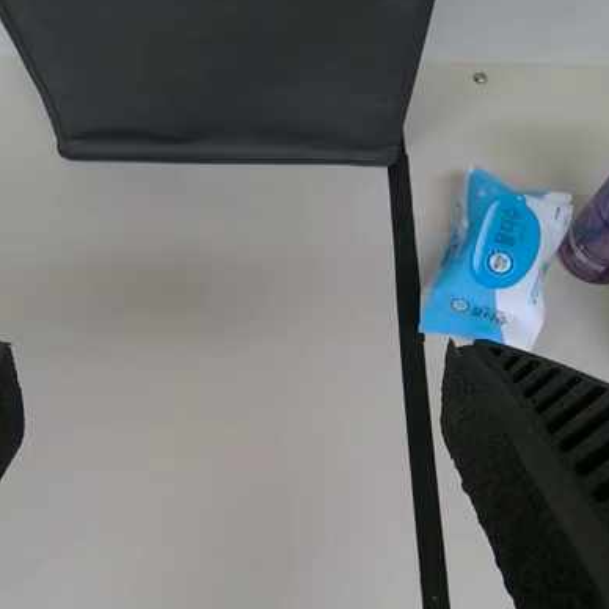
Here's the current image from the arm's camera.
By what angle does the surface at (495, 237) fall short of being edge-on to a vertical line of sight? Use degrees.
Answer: 77°.
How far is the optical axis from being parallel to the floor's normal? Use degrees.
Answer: 27°.
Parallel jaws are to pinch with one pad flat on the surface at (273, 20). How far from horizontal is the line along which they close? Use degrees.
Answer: 2°.
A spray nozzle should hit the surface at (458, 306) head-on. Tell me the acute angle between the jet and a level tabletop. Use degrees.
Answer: 46°.
